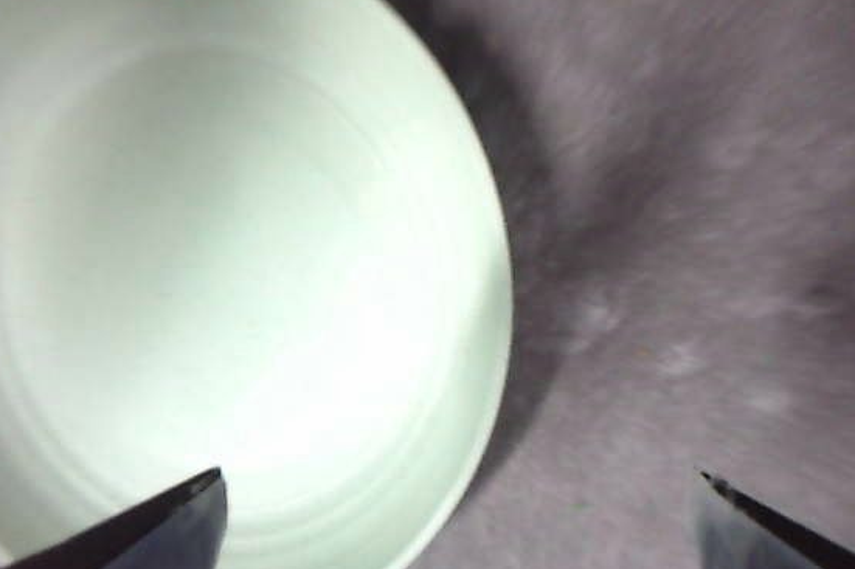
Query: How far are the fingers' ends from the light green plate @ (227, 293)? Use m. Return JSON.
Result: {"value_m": 0.118}
